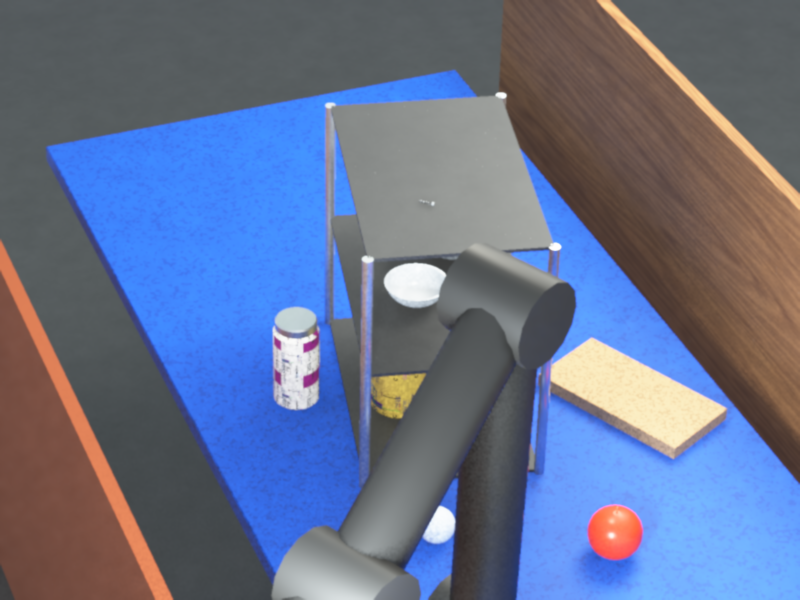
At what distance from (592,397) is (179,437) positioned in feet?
3.924

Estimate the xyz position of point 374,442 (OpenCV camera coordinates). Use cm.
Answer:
(-3.6, 20.2, 342.1)

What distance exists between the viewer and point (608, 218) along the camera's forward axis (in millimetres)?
4031

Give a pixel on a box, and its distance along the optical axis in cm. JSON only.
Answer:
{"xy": [634, 398], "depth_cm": 349.1}

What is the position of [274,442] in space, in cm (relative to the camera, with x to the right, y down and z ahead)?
(-17.8, 20.3, 342.4)

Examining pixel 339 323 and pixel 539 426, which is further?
pixel 339 323

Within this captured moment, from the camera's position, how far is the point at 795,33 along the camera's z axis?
5762 millimetres

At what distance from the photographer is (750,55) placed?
5.671 meters

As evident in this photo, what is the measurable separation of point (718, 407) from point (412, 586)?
111.5 cm

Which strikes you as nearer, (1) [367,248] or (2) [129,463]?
(1) [367,248]

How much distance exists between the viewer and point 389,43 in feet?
18.639

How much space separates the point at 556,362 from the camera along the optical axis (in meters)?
3.558

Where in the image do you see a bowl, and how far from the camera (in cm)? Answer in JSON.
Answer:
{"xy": [414, 284], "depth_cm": 340.2}

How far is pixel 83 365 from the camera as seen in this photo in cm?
463.6

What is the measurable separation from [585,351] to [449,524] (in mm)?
467

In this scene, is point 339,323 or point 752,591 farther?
point 339,323

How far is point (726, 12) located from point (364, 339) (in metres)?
2.874

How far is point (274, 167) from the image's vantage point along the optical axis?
401.7cm

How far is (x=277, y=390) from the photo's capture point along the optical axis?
11.401 ft
